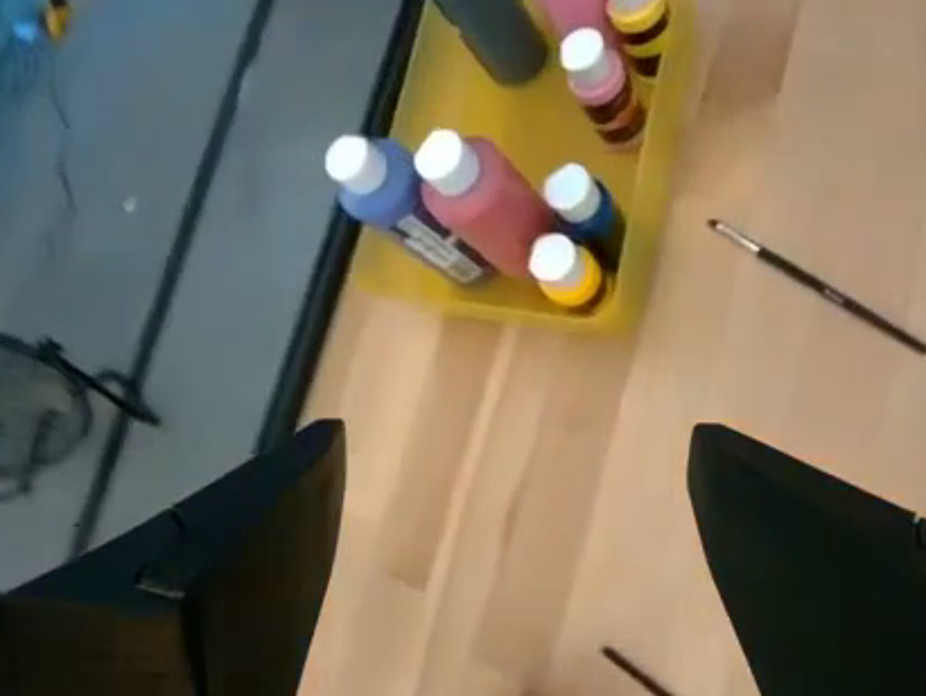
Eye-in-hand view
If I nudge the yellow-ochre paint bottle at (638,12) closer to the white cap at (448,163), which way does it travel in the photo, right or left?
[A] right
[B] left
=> [B]
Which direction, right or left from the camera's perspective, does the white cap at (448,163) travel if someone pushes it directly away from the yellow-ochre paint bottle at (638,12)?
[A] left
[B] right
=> [A]
